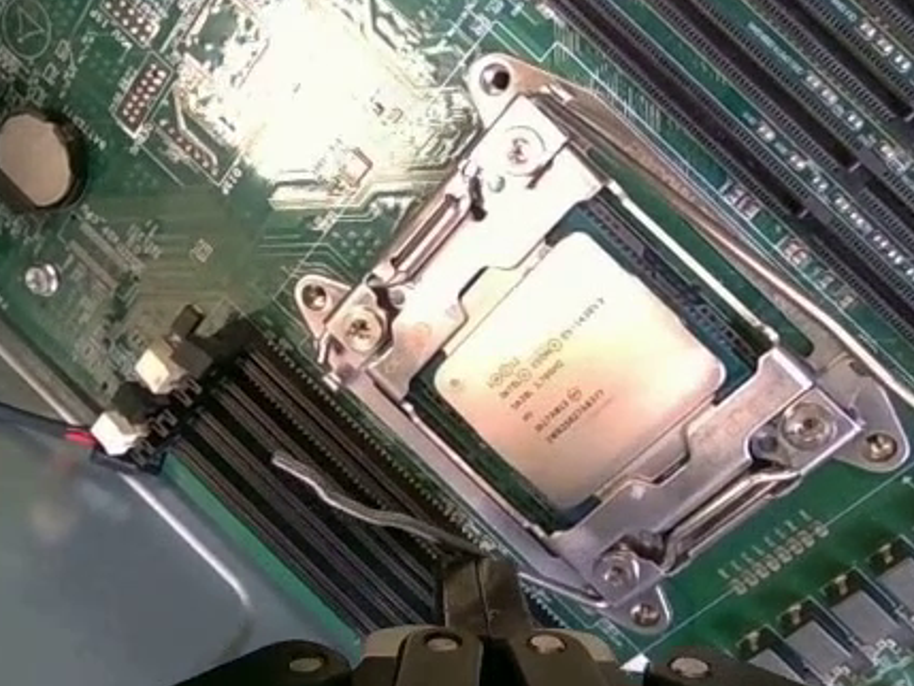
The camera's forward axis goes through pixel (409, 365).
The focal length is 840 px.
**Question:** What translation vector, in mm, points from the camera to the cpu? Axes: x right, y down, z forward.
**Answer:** [31, 4, 153]

